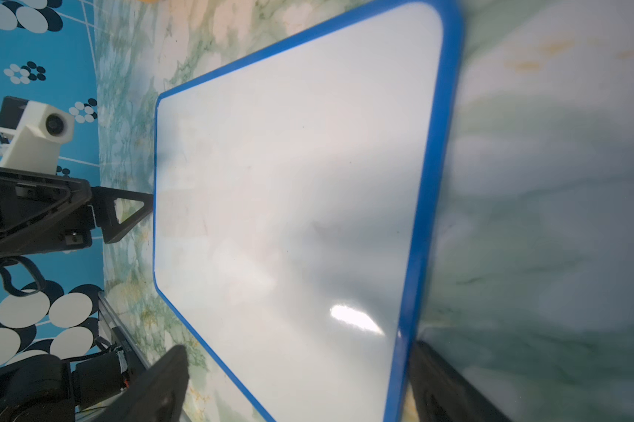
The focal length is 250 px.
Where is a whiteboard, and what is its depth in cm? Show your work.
Pixel: (301, 141)
Edges: (257, 409), (316, 26)
Span in the image = sqrt((316 - 257)**2 + (409 - 26)**2) = 388 px
Real span ~ 21.4 cm
Depth = focal length * real span / span in the image = 250 * 21.4 / 388 = 13.8 cm
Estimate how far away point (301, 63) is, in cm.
12.9
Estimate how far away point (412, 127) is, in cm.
9.4
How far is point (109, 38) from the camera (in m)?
0.441
